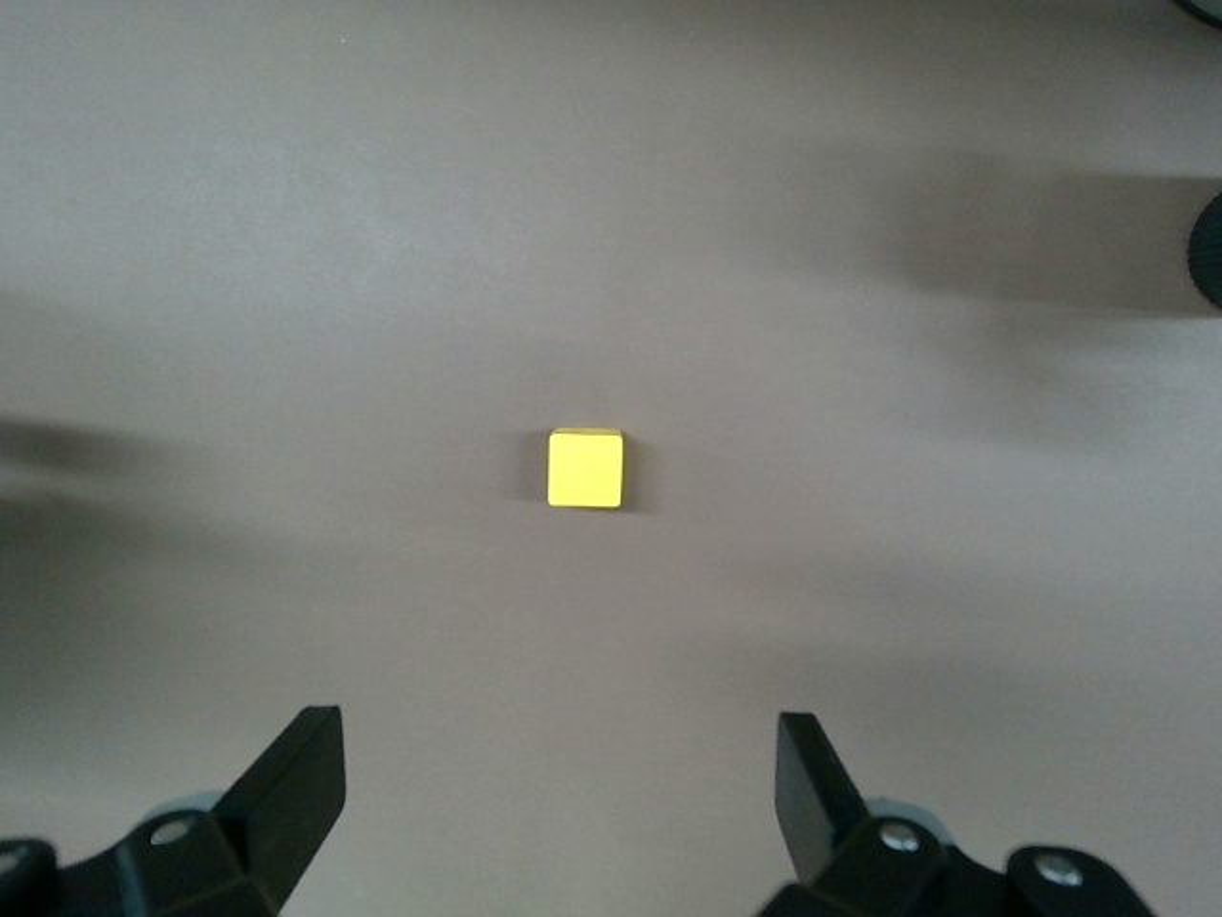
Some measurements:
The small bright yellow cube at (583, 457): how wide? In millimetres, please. 49 millimetres
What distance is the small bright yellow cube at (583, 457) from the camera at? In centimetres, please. 49.6 centimetres
